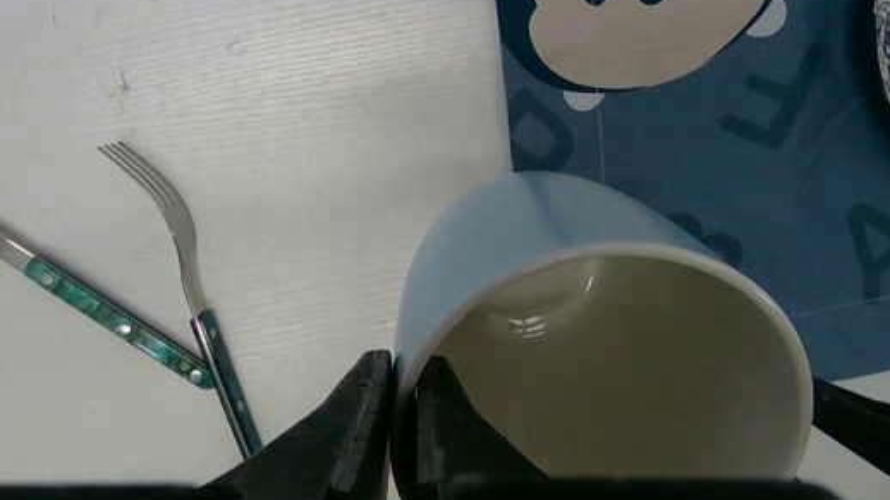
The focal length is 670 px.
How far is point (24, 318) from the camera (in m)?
0.36
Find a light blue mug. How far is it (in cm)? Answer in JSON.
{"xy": [598, 335], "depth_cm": 21.3}
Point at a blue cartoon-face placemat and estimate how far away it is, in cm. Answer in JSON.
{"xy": [686, 6], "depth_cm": 33.9}
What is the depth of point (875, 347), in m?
0.40
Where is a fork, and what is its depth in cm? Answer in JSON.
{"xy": [133, 164], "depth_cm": 34.6}
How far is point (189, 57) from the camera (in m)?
0.33
